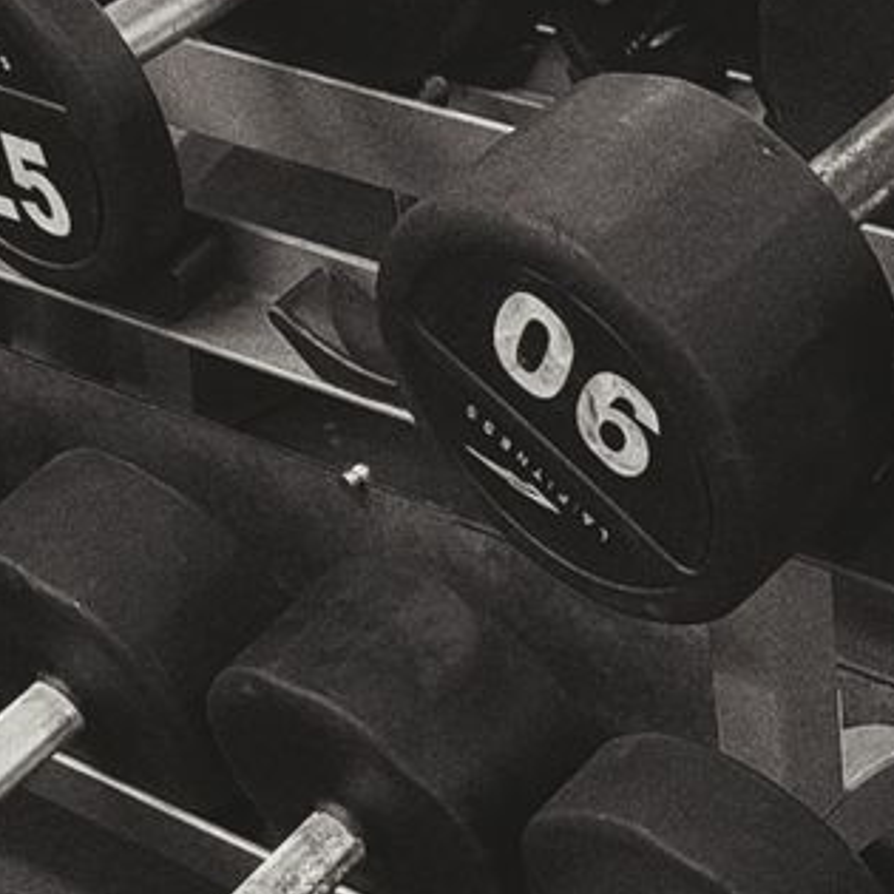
Relative to the camera, the dumbbell seen at (745, 251) sits at a depth of 4 ft.
